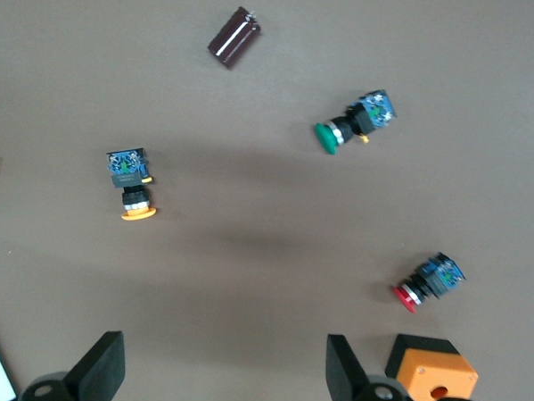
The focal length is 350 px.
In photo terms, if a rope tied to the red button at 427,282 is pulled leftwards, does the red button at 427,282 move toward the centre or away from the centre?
Toward the centre.
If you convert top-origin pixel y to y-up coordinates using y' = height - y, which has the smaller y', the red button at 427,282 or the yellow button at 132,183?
The red button.
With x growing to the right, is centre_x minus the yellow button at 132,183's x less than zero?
No.
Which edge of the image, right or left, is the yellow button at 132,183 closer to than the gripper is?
Left.
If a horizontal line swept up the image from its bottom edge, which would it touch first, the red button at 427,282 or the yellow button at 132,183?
The red button.
